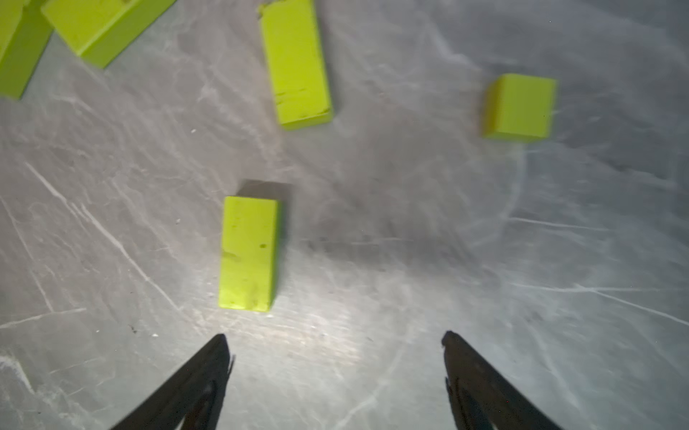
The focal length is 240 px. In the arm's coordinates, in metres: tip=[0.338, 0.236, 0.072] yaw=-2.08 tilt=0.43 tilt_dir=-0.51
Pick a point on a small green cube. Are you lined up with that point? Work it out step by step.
Small green cube: pixel (520, 107)
Spot straight below the gripper: (338, 292)
Gap right in the image ≈ 0.101 m
Gap up in the image ≈ 0.102 m
Image right, in the arm's axes = (cos(yaw), sin(yaw)) = (cos(-2.08), sin(-2.08)) = (-0.487, -0.873)
Image up, in the arm's axes = (-sin(yaw), cos(yaw)) = (0.873, -0.487)
Move = gap right × image right + gap up × image up = 0.101 × (-0.487, -0.873) + 0.102 × (0.873, -0.487) = (0.040, -0.138) m
New position = tip + move = (0.338, 0.236) + (0.040, -0.138) = (0.378, 0.098) m
Distance to move = √(0.040² + (-0.138)²) = 0.144 m
Lined up (within 0.02 m)? 0.144 ≥ 0.02, so no
